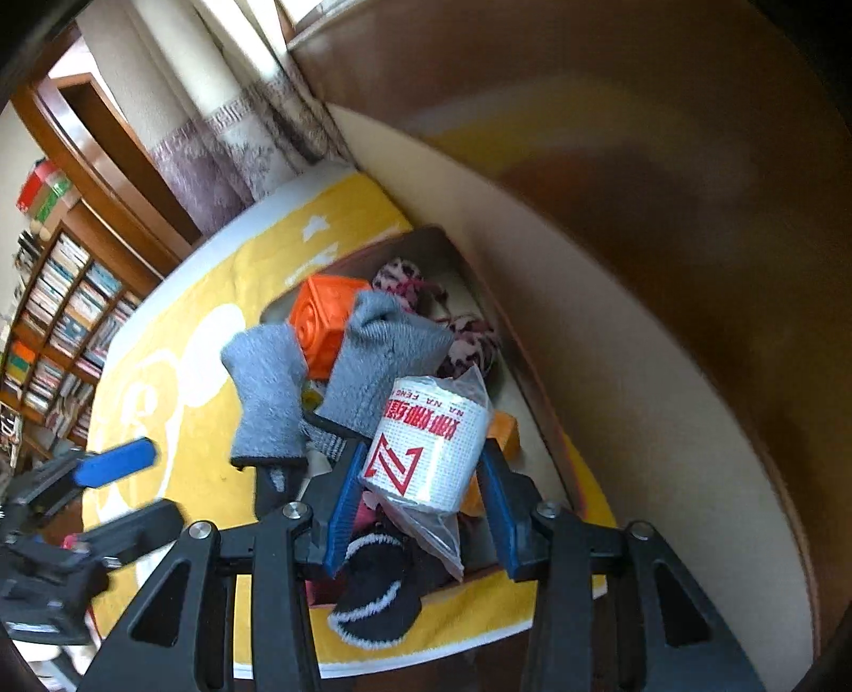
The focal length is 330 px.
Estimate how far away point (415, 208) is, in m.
0.33
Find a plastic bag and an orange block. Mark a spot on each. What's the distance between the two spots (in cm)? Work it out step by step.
Plastic bag: at (433, 426), depth ≈ 9.8 cm
Orange block: at (320, 311), depth ≈ 19.2 cm
Offset across the image ≈ 8.3 cm
Depth offset = 19.2 - 9.8 = 9.4 cm
Distance = sqrt(offset across the image^2 + depth offset^2) = sqrt(8.3^2 + 9.4^2) = 12.5 cm
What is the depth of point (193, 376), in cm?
35.1
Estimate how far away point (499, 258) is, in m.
0.21
